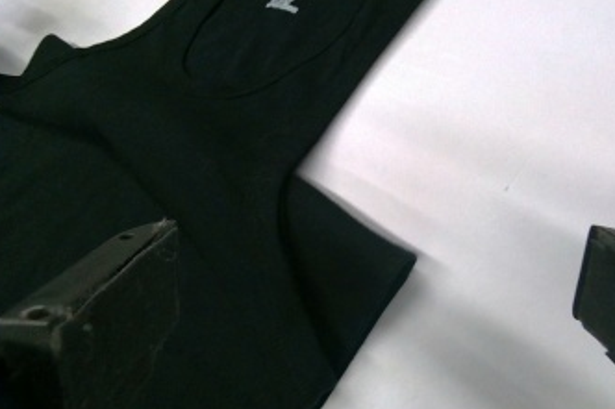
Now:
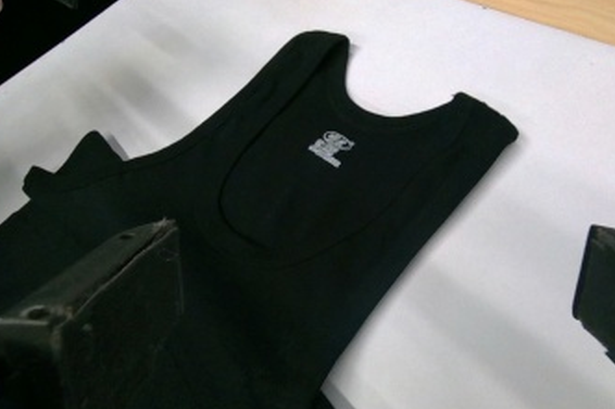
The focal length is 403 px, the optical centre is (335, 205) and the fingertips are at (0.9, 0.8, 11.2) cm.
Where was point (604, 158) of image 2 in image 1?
out of view
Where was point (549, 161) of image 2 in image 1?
out of view
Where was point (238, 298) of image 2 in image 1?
[208, 128]
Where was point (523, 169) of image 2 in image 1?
out of view
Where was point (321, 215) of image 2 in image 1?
[283, 51]
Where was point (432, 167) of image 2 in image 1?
out of view
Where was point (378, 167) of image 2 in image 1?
[334, 3]
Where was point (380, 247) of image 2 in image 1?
[342, 60]
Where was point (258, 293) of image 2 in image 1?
[227, 119]
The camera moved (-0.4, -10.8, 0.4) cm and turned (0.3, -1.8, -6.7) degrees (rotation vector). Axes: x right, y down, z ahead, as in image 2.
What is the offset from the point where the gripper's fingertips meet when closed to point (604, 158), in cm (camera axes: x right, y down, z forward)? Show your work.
In image 1: out of view, so can't triangulate
Depth by eye ≈ 23.1 cm
Right of the camera ≈ 15.6 cm
Down from the camera ≈ -2.7 cm
Offset = (right, down, depth) − fingertips = (15.6, -2.7, 23.1) − (0.9, 0.8, 11.2) = (14.7, -3.5, 11.9) cm
Is that point where the fingertips would close? no
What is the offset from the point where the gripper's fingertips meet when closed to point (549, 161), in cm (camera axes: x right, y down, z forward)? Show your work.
In image 1: out of view, so can't triangulate
Depth by eye ≈ 23.8 cm
Right of the camera = (x − centre x) × depth / focal length = (549 − 335) × 23.8 / 403 = 12.6 cm
Down from the camera = (y − centre y) × depth / focal length = (161 − 205) × 23.8 / 403 = -2.6 cm
Offset = (right, down, depth) − fingertips = (12.6, -2.6, 23.8) − (0.9, 0.8, 11.2) = (11.7, -3.4, 12.6) cm
Is that point where the fingertips would close? no
